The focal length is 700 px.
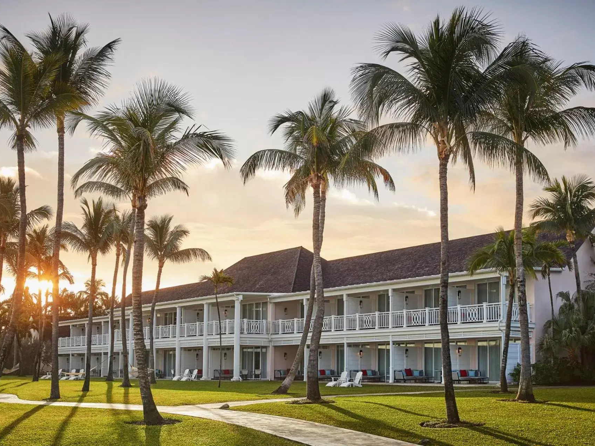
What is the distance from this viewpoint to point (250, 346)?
43.3 metres

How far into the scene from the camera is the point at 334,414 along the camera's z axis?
717 inches

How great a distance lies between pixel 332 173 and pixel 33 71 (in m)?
10.1

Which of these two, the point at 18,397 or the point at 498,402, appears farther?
the point at 18,397

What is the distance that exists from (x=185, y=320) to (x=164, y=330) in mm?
2899

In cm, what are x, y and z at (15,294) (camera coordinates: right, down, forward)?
(-864, 221, 2145)

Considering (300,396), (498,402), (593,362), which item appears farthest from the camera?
(593,362)

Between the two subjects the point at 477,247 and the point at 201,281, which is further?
the point at 201,281

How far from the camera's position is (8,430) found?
604 inches

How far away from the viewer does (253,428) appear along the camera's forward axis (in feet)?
50.9

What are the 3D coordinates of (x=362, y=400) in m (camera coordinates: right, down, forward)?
(2.04, 5.59, 22.15)

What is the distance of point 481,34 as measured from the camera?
16.3 m

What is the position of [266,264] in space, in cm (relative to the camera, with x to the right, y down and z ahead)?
(-209, 281, 4779)

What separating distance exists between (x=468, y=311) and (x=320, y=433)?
1791cm

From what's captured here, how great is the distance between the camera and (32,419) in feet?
57.1

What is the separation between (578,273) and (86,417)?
870 inches

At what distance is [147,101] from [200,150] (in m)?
1.77

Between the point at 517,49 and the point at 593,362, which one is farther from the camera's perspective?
the point at 593,362

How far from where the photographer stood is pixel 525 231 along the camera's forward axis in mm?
24283

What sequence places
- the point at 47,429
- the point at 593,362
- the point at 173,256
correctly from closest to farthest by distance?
the point at 47,429 → the point at 593,362 → the point at 173,256

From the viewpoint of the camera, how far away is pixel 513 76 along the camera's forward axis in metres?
16.5

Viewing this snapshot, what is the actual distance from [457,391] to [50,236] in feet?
84.2

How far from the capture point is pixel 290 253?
46904mm
